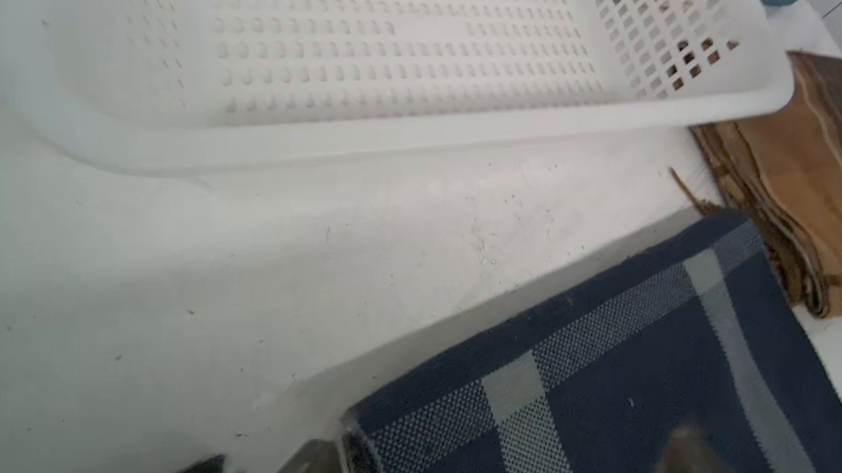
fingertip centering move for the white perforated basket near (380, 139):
left by 1.3 in and up by 1.4 in
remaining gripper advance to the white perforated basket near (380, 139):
3.1 in
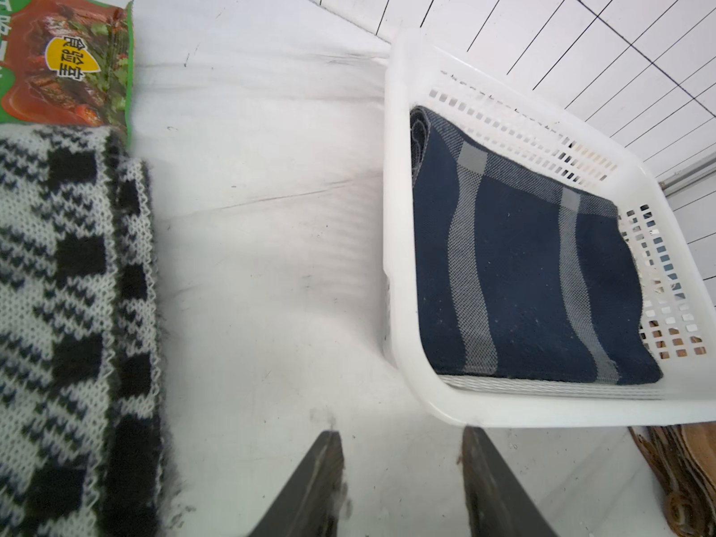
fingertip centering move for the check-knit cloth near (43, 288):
left by 6.0 in and up by 0.8 in
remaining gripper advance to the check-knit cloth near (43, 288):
2.1 in
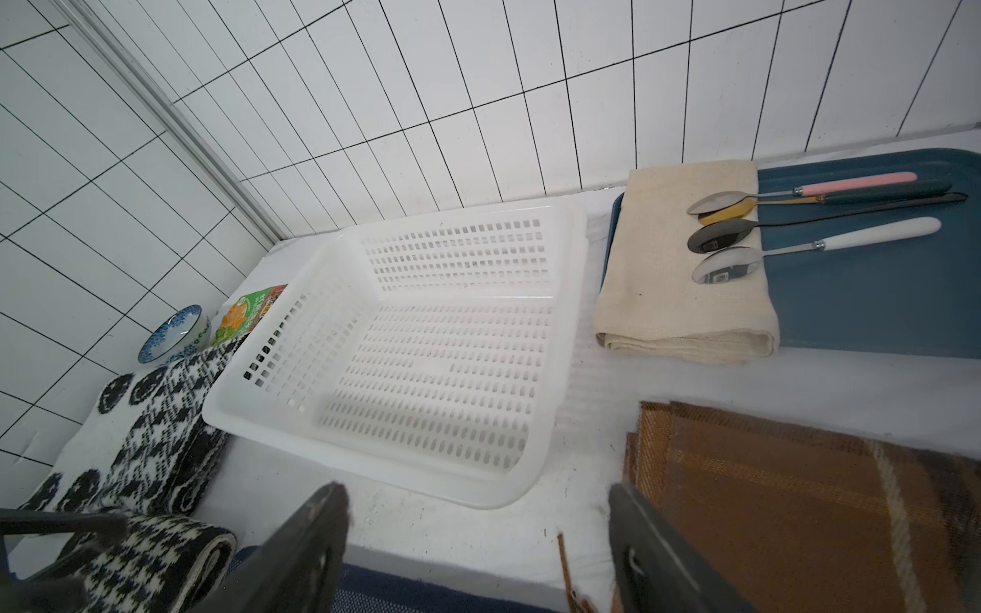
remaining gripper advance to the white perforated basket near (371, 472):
3.8 in
